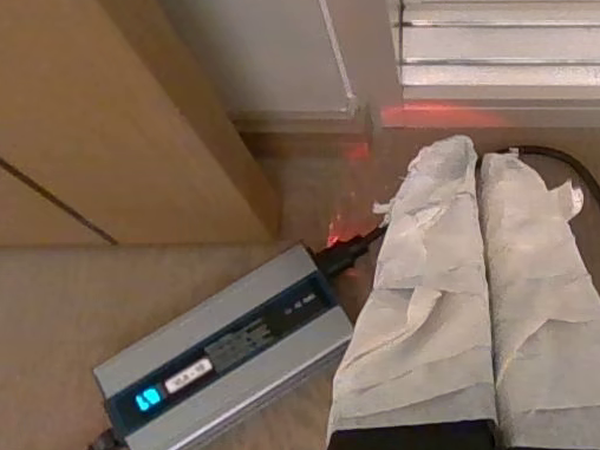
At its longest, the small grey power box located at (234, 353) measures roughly 22 centimeters.
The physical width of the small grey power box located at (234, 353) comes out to 10 centimeters.
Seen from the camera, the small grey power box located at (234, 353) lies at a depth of 67 centimeters.
